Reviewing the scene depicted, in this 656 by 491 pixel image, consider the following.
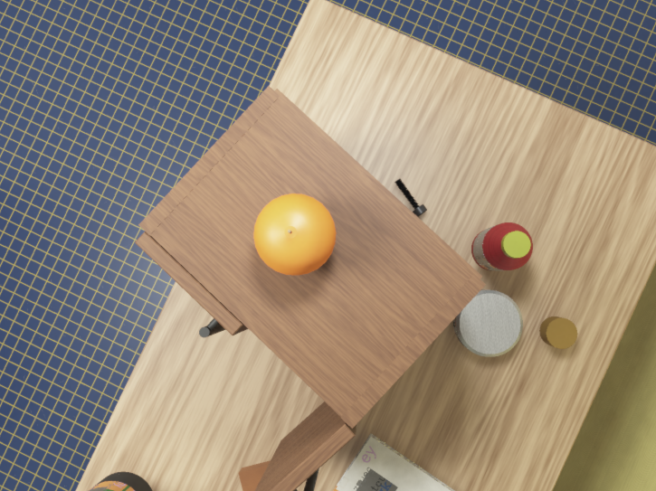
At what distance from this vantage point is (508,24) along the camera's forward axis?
5.385 feet

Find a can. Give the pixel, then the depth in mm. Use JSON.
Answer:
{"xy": [489, 324], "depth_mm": 816}

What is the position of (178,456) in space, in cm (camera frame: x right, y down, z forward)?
(-19.9, 28.2, 86.7)

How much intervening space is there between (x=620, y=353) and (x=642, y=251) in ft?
1.348

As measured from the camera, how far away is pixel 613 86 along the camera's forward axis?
161.8cm

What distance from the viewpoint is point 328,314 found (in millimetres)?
587

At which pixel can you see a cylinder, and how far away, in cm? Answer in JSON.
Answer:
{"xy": [558, 332], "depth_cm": 81.3}

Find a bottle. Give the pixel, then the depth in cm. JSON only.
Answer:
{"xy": [502, 247], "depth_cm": 72.3}

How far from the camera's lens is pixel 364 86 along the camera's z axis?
876mm

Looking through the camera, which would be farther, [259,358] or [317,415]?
[259,358]

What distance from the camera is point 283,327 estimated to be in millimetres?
589

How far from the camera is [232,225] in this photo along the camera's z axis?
59.6cm

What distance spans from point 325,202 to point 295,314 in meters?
0.106

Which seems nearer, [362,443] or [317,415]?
[317,415]

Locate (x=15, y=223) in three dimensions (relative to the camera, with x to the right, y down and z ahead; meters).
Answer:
(-0.813, -0.056, 1.693)

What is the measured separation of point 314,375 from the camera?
585 millimetres

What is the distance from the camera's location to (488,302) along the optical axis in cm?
81.8

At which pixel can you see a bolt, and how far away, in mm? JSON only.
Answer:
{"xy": [411, 199], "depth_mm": 852}

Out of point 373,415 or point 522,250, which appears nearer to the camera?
point 522,250

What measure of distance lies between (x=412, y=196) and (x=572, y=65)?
1006mm

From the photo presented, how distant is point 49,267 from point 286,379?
41.82 inches
